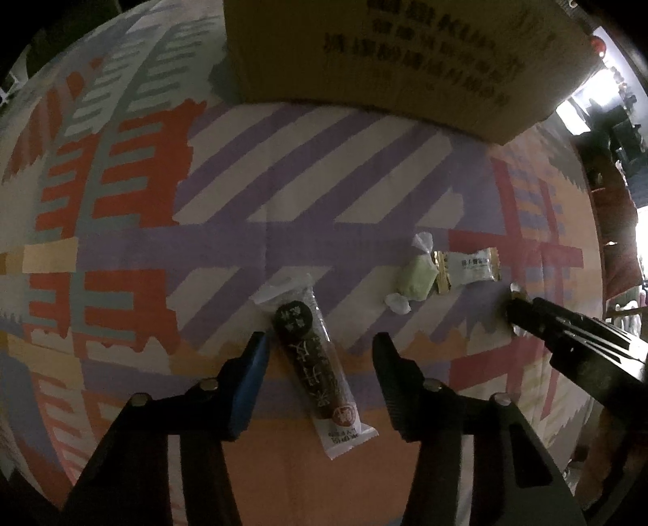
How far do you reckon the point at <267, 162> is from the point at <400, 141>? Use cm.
Approx. 9.3cm.
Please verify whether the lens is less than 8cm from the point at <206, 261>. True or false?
False.
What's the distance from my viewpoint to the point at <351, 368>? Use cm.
Approx. 13.2cm.
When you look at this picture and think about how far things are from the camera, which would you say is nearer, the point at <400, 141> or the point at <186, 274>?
The point at <186, 274>.
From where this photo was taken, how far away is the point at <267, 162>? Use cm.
Approx. 13.6cm.
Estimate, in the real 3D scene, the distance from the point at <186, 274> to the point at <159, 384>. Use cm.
Approx. 6.9cm.
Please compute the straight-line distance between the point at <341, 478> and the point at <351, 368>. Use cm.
Approx. 8.3cm.
